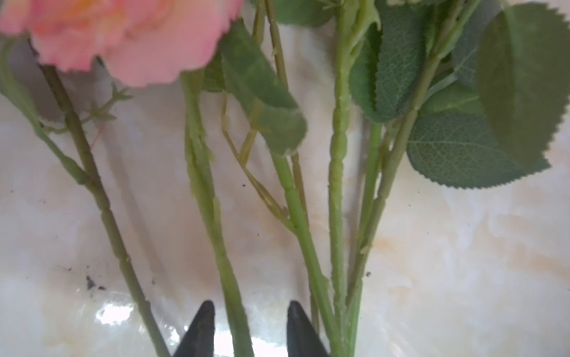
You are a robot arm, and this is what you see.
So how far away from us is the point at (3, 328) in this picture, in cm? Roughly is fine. From the lens, the point at (3, 328) is about 9 centimetres away.
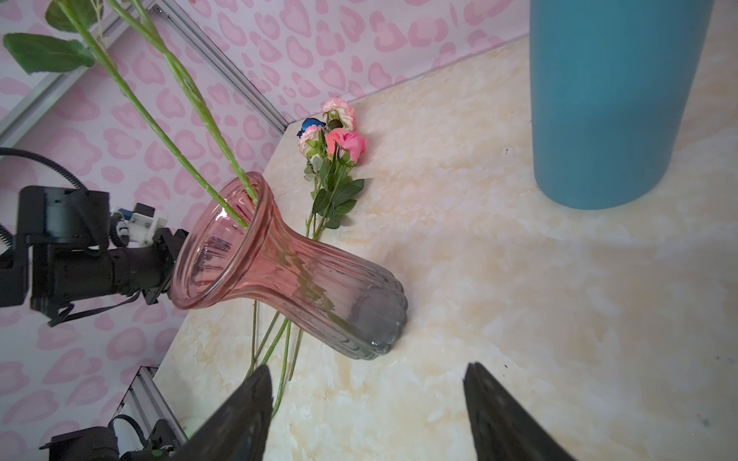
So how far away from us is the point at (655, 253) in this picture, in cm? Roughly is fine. From the lens, the point at (655, 253) is about 21 centimetres away.
